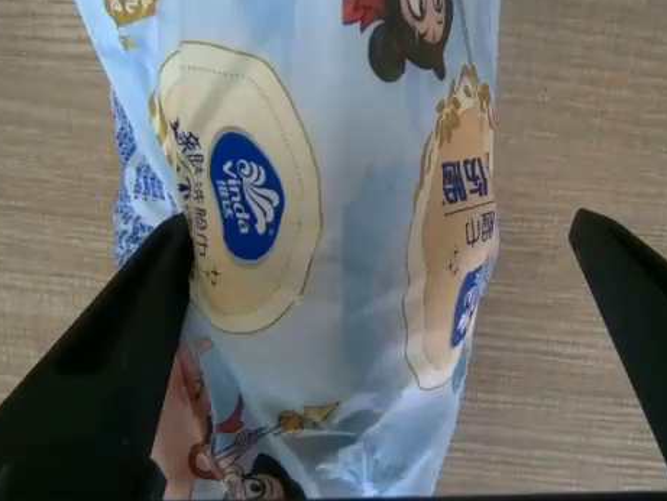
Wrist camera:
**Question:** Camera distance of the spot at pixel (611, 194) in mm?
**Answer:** 171 mm.

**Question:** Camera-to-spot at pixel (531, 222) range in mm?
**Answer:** 175 mm.

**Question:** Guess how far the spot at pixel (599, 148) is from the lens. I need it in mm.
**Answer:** 168 mm.

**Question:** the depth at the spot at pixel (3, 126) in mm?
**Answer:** 169 mm.

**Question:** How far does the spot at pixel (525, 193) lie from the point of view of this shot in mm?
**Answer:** 173 mm.

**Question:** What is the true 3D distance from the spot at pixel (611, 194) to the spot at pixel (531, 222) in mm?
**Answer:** 30 mm.

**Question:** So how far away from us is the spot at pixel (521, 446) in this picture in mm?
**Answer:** 197 mm.

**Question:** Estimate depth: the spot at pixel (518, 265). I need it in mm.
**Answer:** 180 mm.

